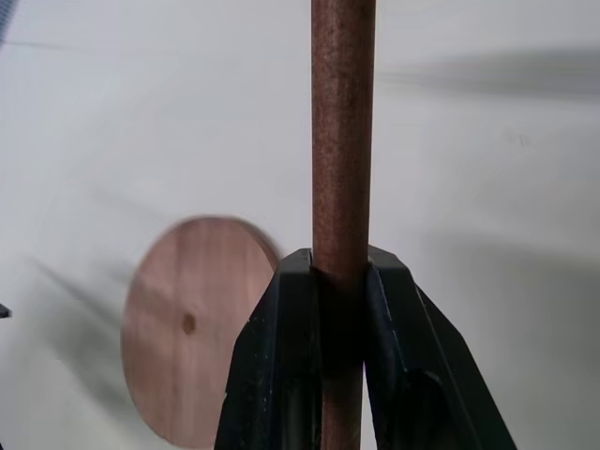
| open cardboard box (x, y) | Not found |
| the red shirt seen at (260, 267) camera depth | No red shirt visible |
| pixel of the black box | Not in the image |
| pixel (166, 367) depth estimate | 240 mm |
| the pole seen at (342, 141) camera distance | 73 mm |
